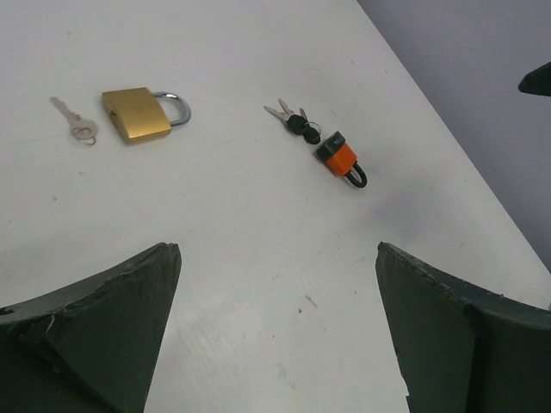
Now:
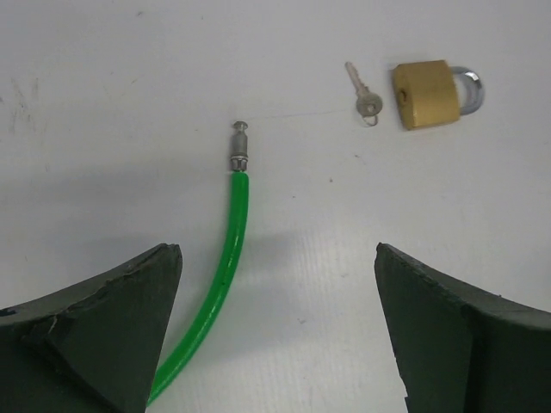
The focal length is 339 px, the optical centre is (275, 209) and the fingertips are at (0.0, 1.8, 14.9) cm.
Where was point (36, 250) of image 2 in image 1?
out of view
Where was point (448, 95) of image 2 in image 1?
[154, 112]
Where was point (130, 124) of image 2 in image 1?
out of view
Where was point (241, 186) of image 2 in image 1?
out of view
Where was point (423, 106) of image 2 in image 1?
[132, 121]
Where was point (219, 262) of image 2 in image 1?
out of view
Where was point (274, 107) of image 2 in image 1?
out of view
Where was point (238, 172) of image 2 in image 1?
out of view
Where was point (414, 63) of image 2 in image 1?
[117, 90]
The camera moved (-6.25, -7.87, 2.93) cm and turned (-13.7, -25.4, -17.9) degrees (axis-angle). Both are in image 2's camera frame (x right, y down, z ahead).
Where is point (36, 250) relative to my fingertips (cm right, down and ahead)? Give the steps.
In image 1: out of view, so can't triangulate
Depth by eye ≈ 19.6 cm
Right of the camera ≈ -14.0 cm
Down from the camera ≈ 2.4 cm
From the fingertips = (right, down, depth) − fingertips = (-14.0, 2.4, 19.6) − (0.0, 1.8, 14.9) = (-14.0, 0.6, 4.7) cm
Between the fingers? no
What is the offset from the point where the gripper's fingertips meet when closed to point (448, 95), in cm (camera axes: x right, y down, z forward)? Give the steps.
In image 1: (154, 112)
Lens distortion: small
Corrected for the turn = (154, 112) rotated by (13.7, 25.4, 17.9) degrees = (354, 10)
Disparity in x = 354 − 448 = -94 px
Pixels from centre = 354 − 275 = 79 px
Depth = (focal length × move right − pixels from centre × move ahead) / disparity = (339 × (-6.25) − 79 × 2.93) / (-94) = (-2118.75 − 231.47) / (-94) = -2350.22 / (-94) = 25.0 cm
Right of the camera ≈ 12.9 cm
Down from the camera ≈ -8.6 cm
From the fingertips = (right, down, depth) − fingertips = (12.9, -8.6, 25.0) − (0.0, 1.8, 14.9) = (12.9, -10.4, 10.1) cm
Between the fingers? no
